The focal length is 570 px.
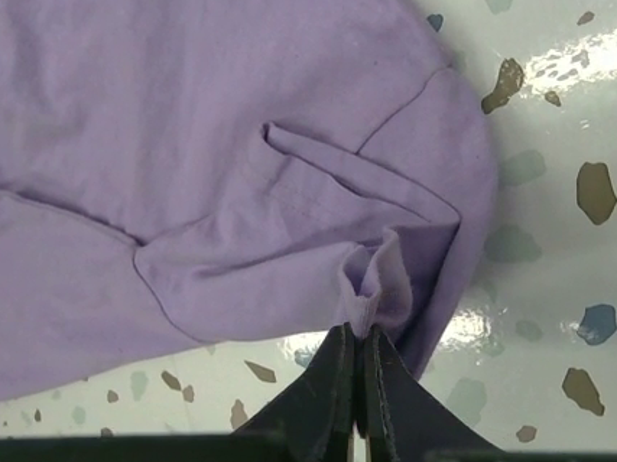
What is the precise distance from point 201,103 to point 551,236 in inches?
6.27

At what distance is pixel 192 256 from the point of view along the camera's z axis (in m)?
0.268

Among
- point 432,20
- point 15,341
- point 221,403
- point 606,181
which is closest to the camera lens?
point 606,181

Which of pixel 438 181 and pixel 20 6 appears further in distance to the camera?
pixel 20 6

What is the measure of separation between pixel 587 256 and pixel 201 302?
0.548 ft

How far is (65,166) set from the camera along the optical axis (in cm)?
31.3

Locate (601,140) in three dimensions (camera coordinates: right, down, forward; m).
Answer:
(0.095, -0.029, 0.177)

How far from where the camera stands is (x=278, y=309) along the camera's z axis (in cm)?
24.1

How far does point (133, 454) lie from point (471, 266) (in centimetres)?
18.0

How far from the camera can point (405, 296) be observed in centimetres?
17.7

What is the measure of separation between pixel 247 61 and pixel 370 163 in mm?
70

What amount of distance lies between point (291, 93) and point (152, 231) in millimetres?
103

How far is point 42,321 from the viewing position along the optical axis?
33.7 centimetres

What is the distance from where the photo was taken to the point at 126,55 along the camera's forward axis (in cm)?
27.9

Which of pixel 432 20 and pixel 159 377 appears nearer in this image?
pixel 432 20

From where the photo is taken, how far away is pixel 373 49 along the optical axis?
21.4cm

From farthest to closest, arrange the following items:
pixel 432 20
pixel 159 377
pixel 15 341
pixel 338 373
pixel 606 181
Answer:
pixel 15 341, pixel 159 377, pixel 432 20, pixel 606 181, pixel 338 373

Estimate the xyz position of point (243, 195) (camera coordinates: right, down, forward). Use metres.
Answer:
(-0.028, -0.015, 0.252)

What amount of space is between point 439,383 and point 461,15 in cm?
13.7

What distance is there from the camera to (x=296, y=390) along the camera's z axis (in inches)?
3.87

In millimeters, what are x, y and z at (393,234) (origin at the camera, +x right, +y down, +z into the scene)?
(30, 1, 198)

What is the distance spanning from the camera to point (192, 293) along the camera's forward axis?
269 mm

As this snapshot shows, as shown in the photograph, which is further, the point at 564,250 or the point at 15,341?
the point at 15,341
